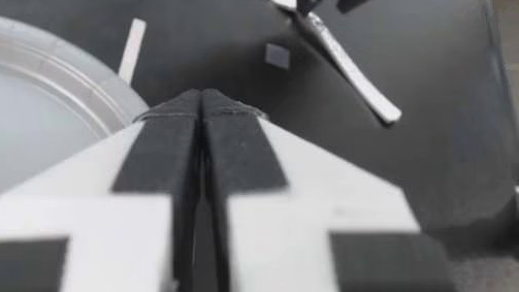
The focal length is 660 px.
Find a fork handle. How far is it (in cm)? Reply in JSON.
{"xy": [378, 102], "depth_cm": 41.6}
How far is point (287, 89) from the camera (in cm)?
39.9
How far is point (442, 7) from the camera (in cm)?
49.7
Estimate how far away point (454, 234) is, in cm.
37.9
